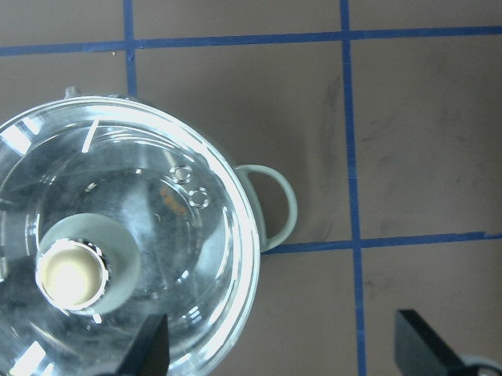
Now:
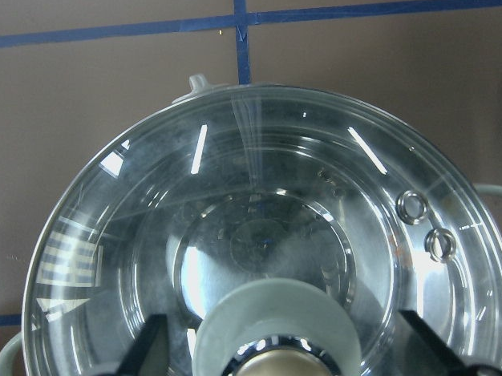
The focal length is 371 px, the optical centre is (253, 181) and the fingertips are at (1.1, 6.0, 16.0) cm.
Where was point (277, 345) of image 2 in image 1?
[80, 243]
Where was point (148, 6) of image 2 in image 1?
[59, 31]
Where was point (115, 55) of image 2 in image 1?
[31, 68]
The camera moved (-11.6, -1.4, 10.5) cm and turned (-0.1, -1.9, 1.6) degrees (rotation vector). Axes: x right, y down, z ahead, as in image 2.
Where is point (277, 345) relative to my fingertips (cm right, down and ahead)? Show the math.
Match in image 1: (80, 243)
Lens distortion: small
With the camera's turn undone = (80, 243) rotated by (0.1, 1.9, -1.6) degrees = (97, 246)
Disparity in x = 97 - 277 = -180 px
Pixels from centre = 97 - 253 = -156 px
Depth = (focal length × move right - pixels from centre × move ahead) / disparity = (371 × (-11.6) - (-156) × 10.5) / (-180) = (-4303.6 - (-1638)) / (-180) = -2665.6 / (-180) = 14.8 cm
Right of the camera = (x - centre x) × depth / focal length = (277 - 253) × 14.8 / 371 = 1.0 cm
Down from the camera = (y - centre y) × depth / focal length = (345 - 181) × 14.8 / 371 = 6.5 cm
From the fingertips = (right, down, depth) - fingertips = (1.0, 6.5, 14.8) - (1.1, 6.0, 16.0) = (-0.1, 0.5, -1.2) cm
Would closing now pinch that exact spot? yes
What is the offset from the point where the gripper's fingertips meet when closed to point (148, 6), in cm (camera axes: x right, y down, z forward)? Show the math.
Match in image 1: (59, 31)
Lens distortion: small
With the camera's turn undone = (59, 31) rotated by (0.1, 1.9, -1.6) degrees = (70, 38)
Disparity in x = 70 - 148 = -78 px
Pixels from centre = 70 - 253 = -183 px
Depth = (focal length × move right - pixels from centre × move ahead) / disparity = (371 × (-11.6) - (-183) × 10.5) / (-78) = (-4303.6 - (-1921.5)) / (-78) = -2382.1 / (-78) = 30.5 cm
Right of the camera = (x - centre x) × depth / focal length = (148 - 253) × 30.5 / 371 = -8.6 cm
Down from the camera = (y - centre y) × depth / focal length = (6 - 181) × 30.5 / 371 = -14.4 cm
From the fingertips = (right, down, depth) - fingertips = (-8.6, -14.4, 30.5) - (1.1, 6.0, 16.0) = (-9.7, -20.4, 14.5) cm
Would closing now pinch that exact spot? no
